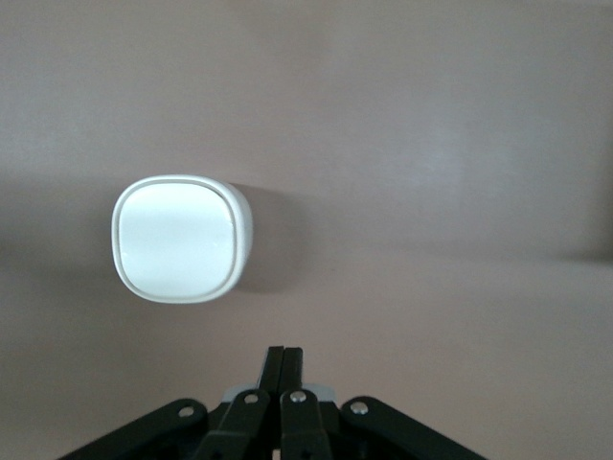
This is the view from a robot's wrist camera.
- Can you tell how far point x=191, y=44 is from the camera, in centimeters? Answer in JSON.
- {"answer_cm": 46.8}
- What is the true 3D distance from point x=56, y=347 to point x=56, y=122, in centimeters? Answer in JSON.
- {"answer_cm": 31.1}
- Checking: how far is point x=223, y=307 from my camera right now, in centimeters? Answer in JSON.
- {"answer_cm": 51.7}
